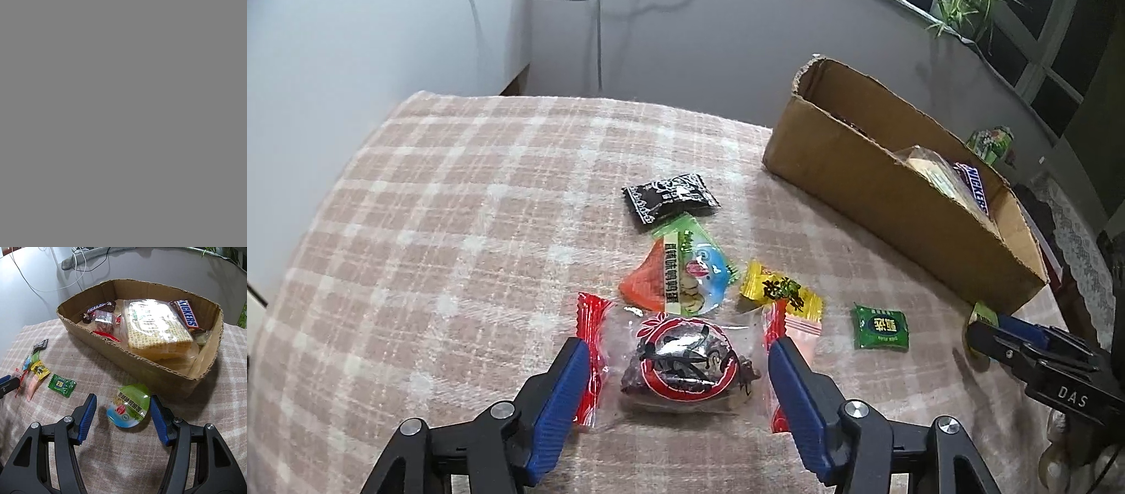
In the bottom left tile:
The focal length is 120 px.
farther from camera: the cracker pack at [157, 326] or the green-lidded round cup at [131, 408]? The cracker pack sits farther back.
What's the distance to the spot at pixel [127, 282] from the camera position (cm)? Roughly 21.0 centimeters from the viewpoint.
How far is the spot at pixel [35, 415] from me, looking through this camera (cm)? 13.1 centimeters.
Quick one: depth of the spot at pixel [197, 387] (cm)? Somewhere near 12.6 centimeters.
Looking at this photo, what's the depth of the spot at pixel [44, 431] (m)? The spot at pixel [44, 431] sits about 0.061 meters away.
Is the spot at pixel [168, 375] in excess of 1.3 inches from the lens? yes
